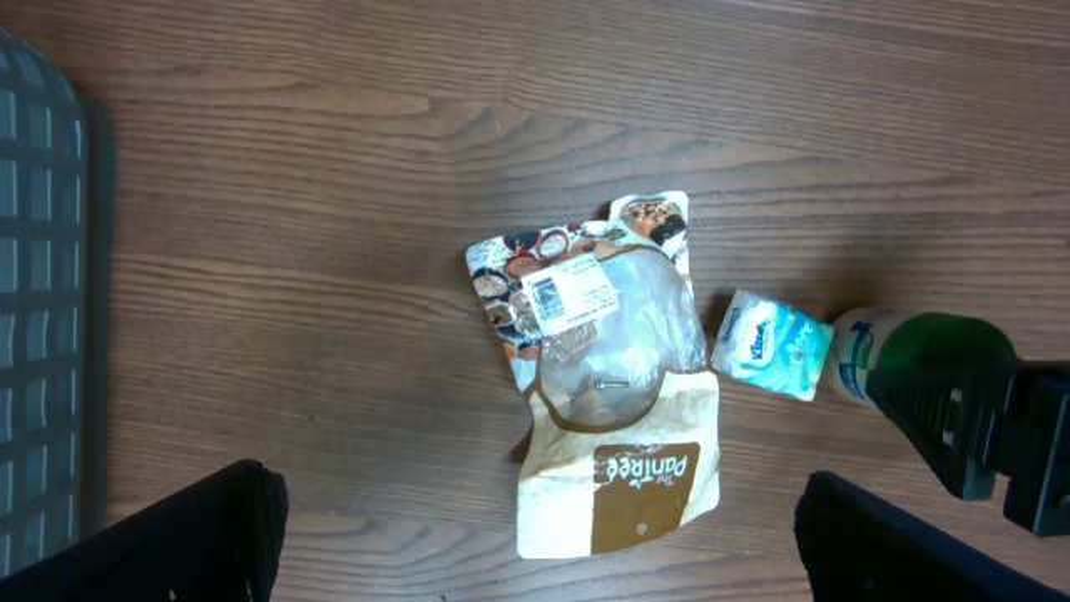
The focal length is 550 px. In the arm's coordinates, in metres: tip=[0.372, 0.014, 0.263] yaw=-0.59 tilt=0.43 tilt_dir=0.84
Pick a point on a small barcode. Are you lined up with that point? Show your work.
Small barcode: pixel (552, 310)
Spot straight below the gripper: (510, 344)
Error right in the image ≈ 0.024 m
Error up in the image ≈ 0.021 m
Image right, in the arm's axes = (cos(yaw), sin(yaw)) = (cos(-0.59), sin(-0.59)) = (0.831, -0.556)
Image up, in the arm's axes = (-sin(yaw), cos(yaw)) = (0.556, 0.831)
Move = error right × image right + error up × image up = 0.024 × (0.831, -0.556) + 0.021 × (0.556, 0.831) = (0.032, 0.004) m
New position = tip + move = (0.372, 0.014) + (0.032, 0.004) = (0.404, 0.018) m
Distance to move = √(0.032² + 0.004²) = 0.032 m
Lined up (within 0.02 m)? 0.032 ≥ 0.02, so no
